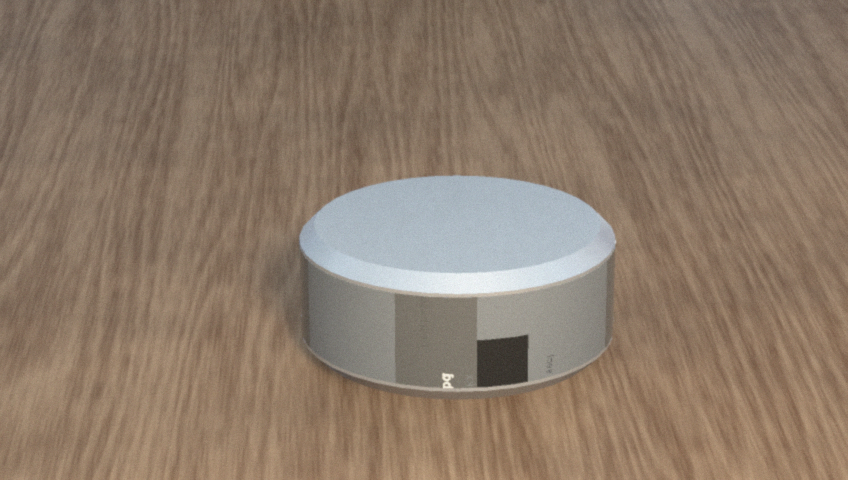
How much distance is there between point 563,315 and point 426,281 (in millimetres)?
38

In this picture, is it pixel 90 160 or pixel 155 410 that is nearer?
pixel 155 410

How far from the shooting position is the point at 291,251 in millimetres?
710

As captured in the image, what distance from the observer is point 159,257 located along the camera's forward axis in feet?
2.315

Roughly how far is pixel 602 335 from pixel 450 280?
52 millimetres

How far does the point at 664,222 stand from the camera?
73.3 cm

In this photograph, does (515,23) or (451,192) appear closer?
(451,192)

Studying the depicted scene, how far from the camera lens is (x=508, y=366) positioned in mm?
602

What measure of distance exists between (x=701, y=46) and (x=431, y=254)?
342mm

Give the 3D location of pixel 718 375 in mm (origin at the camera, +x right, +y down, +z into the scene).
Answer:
(78, 36, 621)

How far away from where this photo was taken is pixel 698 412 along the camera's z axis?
59.9cm

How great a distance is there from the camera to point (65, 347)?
0.641 meters

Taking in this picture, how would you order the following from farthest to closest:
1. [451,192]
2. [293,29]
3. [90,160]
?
[293,29] → [90,160] → [451,192]

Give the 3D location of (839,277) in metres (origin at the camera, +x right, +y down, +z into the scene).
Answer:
(0.122, 0.011, 0.688)

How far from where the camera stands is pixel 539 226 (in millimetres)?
627

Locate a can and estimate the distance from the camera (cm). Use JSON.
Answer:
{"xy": [457, 286], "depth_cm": 59.4}

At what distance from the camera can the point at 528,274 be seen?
0.598 meters
